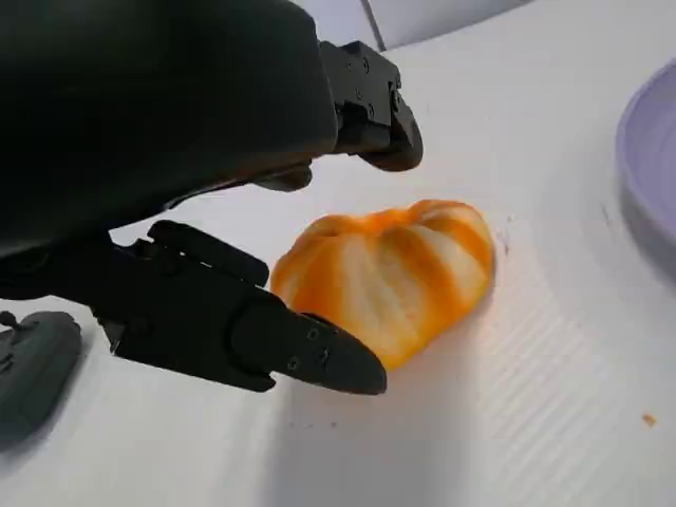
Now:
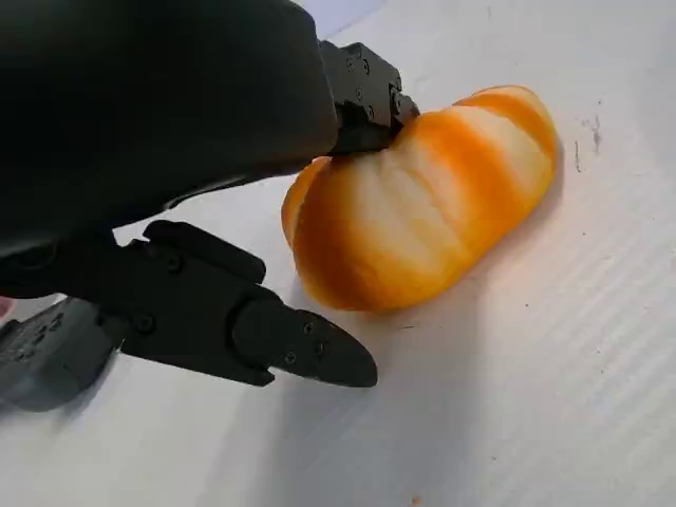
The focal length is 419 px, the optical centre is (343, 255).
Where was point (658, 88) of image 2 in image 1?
[548, 217]
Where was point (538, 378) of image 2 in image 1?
[465, 435]
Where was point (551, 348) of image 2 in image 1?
[475, 412]
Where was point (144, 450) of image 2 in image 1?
[117, 493]
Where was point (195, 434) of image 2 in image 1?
[175, 477]
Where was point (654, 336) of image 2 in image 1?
[538, 408]
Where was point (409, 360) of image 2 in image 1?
[370, 416]
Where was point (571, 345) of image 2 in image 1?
[488, 412]
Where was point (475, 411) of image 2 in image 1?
[422, 458]
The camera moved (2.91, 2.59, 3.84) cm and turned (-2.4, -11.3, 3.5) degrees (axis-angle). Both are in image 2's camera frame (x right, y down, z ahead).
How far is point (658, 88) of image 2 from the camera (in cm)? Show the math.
Match in image 1: (548, 217)
Lens distortion: small
Without the rotation = (548, 217) rotated by (2.4, 11.3, -3.5) degrees = (661, 176)
Parallax in y = 176 - 88 = 88 px
Pixels from centre = 176 - 255 = -79 px
Depth = (focal length * move down - pixels from centre * move ahead) / parallax = (419 * 2.59 - (-79) * 3.84) / 88 = (1085.21 - (-303.36)) / 88 = 1388.57 / 88 = 15.8 cm
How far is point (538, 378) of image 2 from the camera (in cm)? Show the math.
Match in image 1: (465, 435)
Lens distortion: small
Without the rotation = (465, 435) rotated by (2.4, 11.3, -3.5) degrees = (570, 418)
Parallax in y = 418 - 378 = 40 px
Pixels from centre = 418 - 255 = 163 px
Depth = (focal length * move down - pixels from centre * move ahead) / parallax = (419 * 2.59 - 163 * 3.84) / 40 = (1085.21 - 625.92) / 40 = 459.29 / 40 = 11.5 cm
